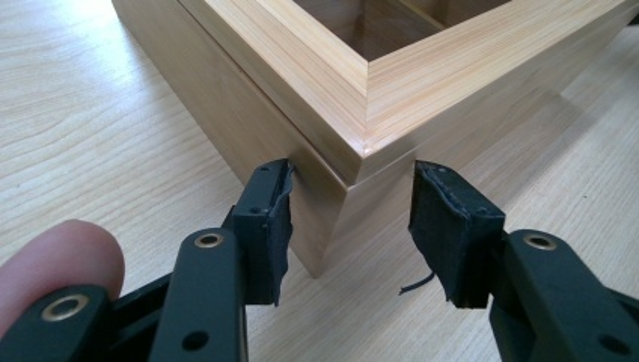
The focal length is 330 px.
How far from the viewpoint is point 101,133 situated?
172mm

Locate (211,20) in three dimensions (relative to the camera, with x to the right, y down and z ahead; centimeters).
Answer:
(-3.1, -4.6, 9.2)

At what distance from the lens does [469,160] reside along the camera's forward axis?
0.588 ft

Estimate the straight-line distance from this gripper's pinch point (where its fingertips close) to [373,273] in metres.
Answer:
0.055

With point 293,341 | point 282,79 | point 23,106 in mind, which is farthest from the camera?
point 23,106

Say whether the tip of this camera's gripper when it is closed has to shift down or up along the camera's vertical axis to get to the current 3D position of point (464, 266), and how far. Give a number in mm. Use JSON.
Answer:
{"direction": "down", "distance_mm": 17}

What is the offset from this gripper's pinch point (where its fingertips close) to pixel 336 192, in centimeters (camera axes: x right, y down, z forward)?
(-0.6, 0.1, -3.2)

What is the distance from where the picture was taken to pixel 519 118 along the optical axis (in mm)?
188

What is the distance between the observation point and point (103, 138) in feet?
0.560

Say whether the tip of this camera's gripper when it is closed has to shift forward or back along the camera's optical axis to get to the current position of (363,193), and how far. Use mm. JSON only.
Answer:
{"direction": "back", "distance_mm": 28}

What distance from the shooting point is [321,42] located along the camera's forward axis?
0.086 m

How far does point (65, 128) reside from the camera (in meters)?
0.171

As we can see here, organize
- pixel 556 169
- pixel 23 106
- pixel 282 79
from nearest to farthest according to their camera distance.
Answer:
pixel 282 79
pixel 23 106
pixel 556 169

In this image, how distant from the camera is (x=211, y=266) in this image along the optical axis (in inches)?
2.38

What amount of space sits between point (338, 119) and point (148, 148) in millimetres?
137

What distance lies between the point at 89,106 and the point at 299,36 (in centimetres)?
15.5

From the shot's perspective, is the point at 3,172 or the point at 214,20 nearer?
the point at 214,20

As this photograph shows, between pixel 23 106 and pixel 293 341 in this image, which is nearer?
pixel 293 341

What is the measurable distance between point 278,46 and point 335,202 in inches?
1.64

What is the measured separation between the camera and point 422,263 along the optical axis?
152 mm

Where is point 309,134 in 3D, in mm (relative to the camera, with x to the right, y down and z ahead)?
(-2, -11, 77)

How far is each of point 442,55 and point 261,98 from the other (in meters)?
0.050

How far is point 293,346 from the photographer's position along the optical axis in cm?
12.7

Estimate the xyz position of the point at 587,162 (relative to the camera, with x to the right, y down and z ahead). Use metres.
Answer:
(0.167, -0.012, 0.203)

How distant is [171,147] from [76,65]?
0.089 metres

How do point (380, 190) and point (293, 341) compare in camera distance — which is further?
point (293, 341)

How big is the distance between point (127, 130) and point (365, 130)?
0.513 feet
